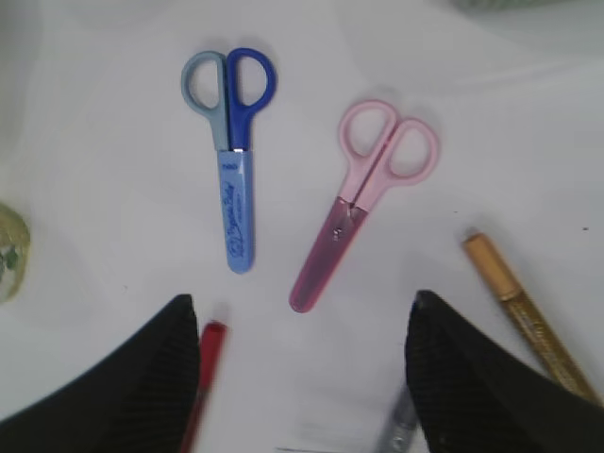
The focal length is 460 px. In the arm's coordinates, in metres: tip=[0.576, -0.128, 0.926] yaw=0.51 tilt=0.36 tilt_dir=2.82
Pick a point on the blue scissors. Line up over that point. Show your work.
Blue scissors: at (228, 165)
Going straight down, the gripper lands at: (355, 217)
Gap right in the image ≈ -0.071 m
Gap up in the image ≈ 0.027 m
Image right, in the arm's axes = (cos(yaw), sin(yaw)) = (cos(0.51), sin(0.51)) = (0.873, 0.488)
Image up, in the arm's axes = (-sin(yaw), cos(yaw)) = (-0.488, 0.873)
Move = gap right * image right + gap up * image up = -0.071 * (0.873, 0.488) + 0.027 * (-0.488, 0.873) = (-0.075, -0.011) m
New position = tip + move = (0.576, -0.128) + (-0.075, -0.011) = (0.501, -0.139) m
Length of the move = sqrt((-0.075)^2 + (-0.011)^2) = 0.076 m
Lined up to begin with (within 0.02 m)? 0.076 >= 0.02, so no
